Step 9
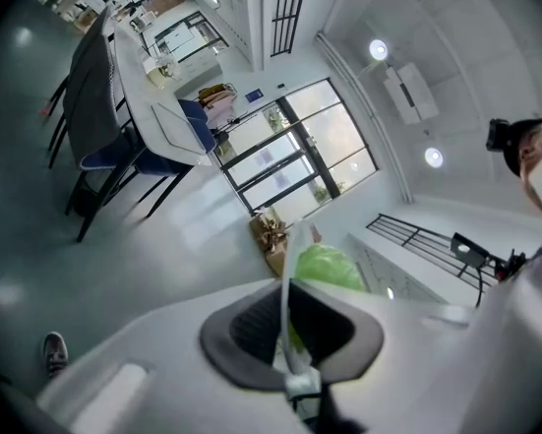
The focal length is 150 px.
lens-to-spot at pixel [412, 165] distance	353 cm
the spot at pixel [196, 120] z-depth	103 cm
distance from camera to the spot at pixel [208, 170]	390 cm
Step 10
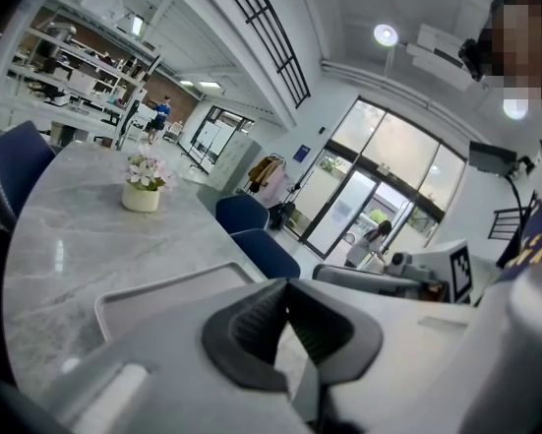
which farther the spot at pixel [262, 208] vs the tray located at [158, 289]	the spot at pixel [262, 208]
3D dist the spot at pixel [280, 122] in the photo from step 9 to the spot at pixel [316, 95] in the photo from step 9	155 cm
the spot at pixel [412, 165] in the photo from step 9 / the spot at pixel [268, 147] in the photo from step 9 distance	485 cm
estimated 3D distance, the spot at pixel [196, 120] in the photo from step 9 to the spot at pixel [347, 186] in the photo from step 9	482 cm
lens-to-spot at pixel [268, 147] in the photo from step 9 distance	416 cm
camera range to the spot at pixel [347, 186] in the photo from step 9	459 cm
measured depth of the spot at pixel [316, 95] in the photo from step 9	371 cm
